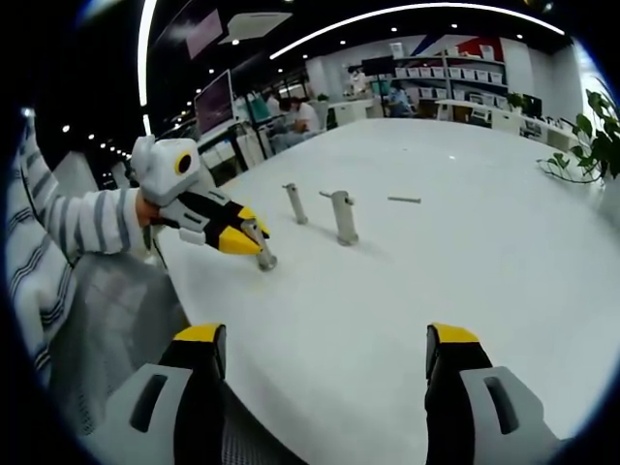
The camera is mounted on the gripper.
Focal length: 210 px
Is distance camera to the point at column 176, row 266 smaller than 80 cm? Yes.
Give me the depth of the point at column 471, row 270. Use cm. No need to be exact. 17
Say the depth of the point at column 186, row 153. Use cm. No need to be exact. 18
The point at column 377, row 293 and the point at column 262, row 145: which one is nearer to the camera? point at column 377, row 293
